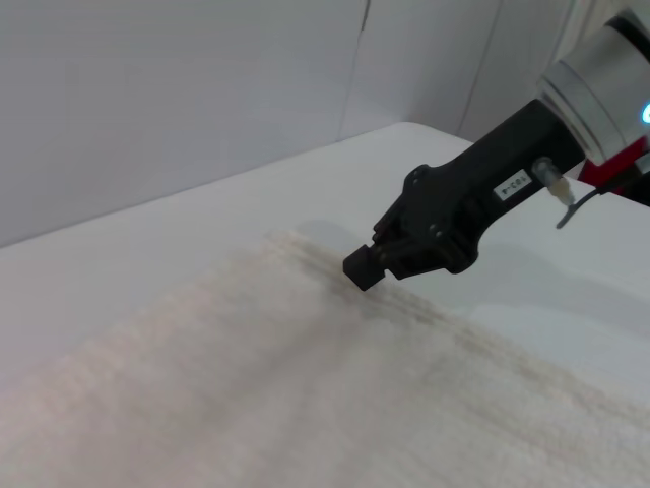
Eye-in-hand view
A straight line from the spot at pixel (568, 456) to the grey wall seen at (184, 92) would be thirty-four centimetres long.
Of the grey wall seen at (184, 92) and the spot at pixel (346, 27), nearest the camera position is the grey wall seen at (184, 92).
The distance between the lens and the spot at pixel (568, 456) is twenty-nine centimetres.
